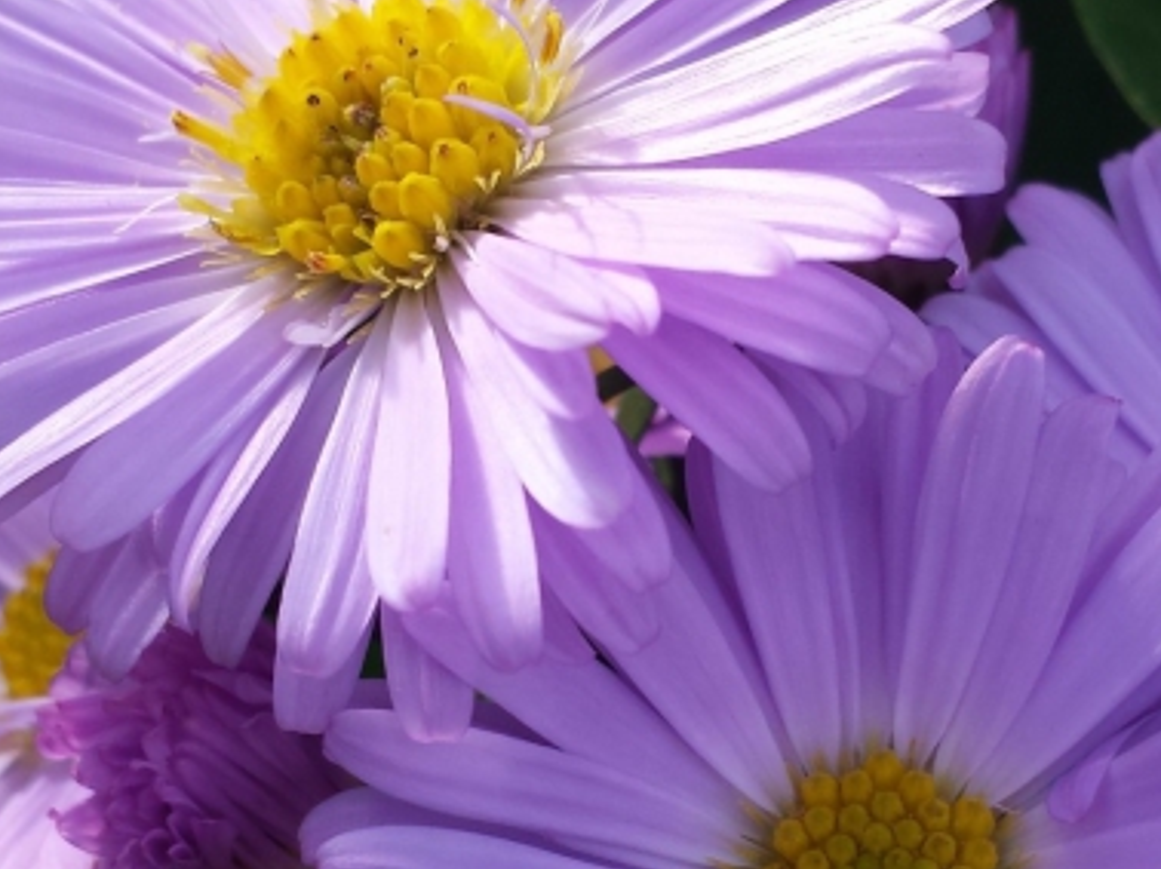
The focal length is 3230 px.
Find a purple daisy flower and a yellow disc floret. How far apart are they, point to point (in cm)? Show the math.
Purple daisy flower: pixel (406, 173), depth: about 9.3 cm
Yellow disc floret: pixel (382, 121), depth: about 9.4 cm
Offset in the image plane: about 0.2 cm
Depth offset = 9.4 - 9.3 = 0.1 cm
Straight-line distance = sqrt(offset in the image plane^2 + depth offset^2) = sqrt(0.2^2 + 0.1^2) = 0.2 cm
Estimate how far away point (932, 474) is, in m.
0.084
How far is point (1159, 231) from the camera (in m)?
0.092
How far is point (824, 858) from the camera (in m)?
0.089
